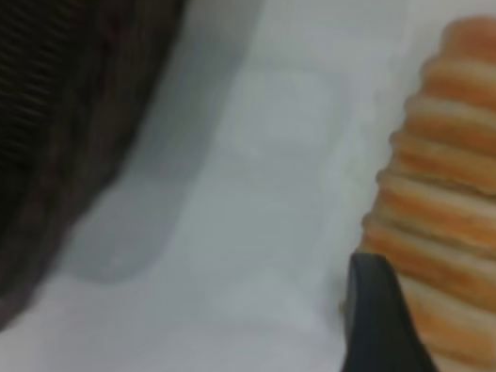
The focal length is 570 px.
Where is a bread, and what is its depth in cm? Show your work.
Position in the image: (418, 157)
Opposite edges: (465, 188), (474, 154)
Span in pixels = √((474 - 465)² + (188 - 154)²) = 35 px
Physical span ≈ 1.3 cm
Depth = focal length × physical span / span in pixels = 570 × 1.3 / 35 = 21.2 cm
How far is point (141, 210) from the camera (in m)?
0.279
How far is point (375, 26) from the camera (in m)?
0.264
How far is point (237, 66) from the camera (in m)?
0.277
